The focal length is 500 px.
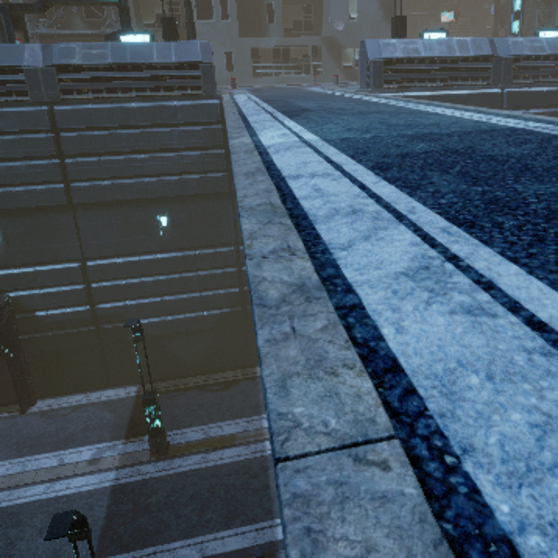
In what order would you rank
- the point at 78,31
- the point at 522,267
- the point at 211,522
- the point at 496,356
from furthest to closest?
1. the point at 78,31
2. the point at 211,522
3. the point at 522,267
4. the point at 496,356

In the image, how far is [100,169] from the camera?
19758 millimetres

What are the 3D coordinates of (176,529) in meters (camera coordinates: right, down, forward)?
(-2.88, 7.39, 16.27)

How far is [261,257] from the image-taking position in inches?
89.9

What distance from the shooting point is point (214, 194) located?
20.6 meters

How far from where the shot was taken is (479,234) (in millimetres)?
2401

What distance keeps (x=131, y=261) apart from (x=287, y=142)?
54.0ft

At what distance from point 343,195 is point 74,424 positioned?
2090 cm

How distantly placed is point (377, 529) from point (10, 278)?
22.6 metres

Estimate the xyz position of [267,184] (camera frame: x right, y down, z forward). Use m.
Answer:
(-0.07, -0.71, 3.68)

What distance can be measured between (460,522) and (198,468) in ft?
61.4

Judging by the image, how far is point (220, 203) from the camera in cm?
2092

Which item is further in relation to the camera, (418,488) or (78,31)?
(78,31)

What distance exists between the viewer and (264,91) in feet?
71.9

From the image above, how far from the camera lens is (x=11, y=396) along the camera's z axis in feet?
76.3

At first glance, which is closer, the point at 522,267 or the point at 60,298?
the point at 522,267

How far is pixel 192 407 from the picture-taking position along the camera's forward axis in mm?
21637

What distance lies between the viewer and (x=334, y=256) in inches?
93.0

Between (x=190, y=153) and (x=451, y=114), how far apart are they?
13.3m

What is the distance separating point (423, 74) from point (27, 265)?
58.4 feet

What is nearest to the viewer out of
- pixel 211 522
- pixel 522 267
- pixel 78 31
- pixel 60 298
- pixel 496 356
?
pixel 496 356

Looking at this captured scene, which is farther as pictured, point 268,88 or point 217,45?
point 217,45

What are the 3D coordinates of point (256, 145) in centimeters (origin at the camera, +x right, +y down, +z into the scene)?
(-24, -162, 596)
